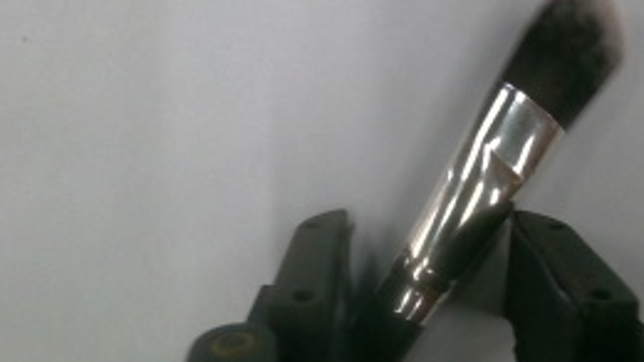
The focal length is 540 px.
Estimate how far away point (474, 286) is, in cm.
10.8
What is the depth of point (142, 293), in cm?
10.7
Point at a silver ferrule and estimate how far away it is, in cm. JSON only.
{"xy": [516, 130], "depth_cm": 9.9}
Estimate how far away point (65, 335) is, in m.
0.107
